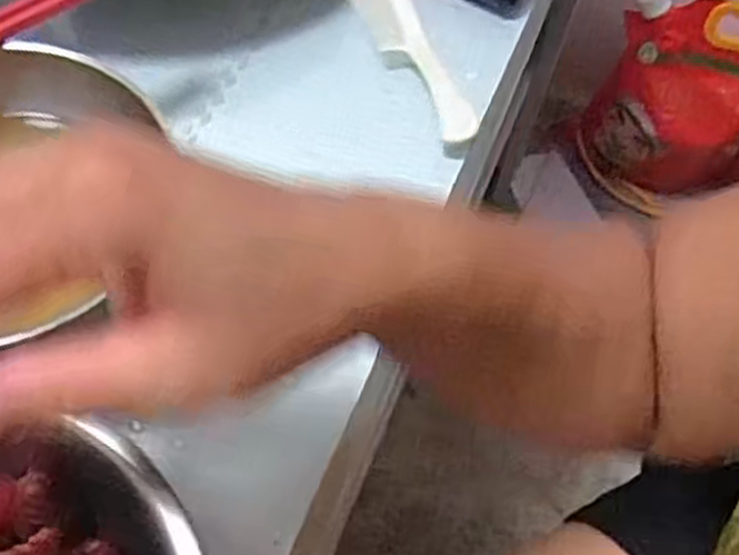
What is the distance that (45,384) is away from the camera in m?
0.209

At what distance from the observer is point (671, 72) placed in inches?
39.02

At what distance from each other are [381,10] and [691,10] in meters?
0.521

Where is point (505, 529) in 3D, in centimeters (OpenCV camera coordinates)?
(13.5, 25.4, 88.7)

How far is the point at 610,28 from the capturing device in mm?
1054

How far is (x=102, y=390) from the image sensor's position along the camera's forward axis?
211mm

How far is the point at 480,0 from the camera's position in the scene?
54.1 cm

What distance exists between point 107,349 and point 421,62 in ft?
1.113

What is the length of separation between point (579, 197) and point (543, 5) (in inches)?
25.12

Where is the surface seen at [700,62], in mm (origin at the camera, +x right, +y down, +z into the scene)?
(361, -236, 975)

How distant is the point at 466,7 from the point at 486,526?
1.794 feet

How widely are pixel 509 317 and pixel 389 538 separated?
641 millimetres

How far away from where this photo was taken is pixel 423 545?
0.876 m

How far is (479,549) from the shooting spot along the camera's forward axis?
0.887 meters

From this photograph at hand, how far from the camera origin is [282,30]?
0.518 m

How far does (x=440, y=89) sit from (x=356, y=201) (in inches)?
10.47

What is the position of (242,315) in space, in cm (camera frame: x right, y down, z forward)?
(-3.1, 0.9, 21.1)

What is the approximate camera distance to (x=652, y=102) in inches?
40.47
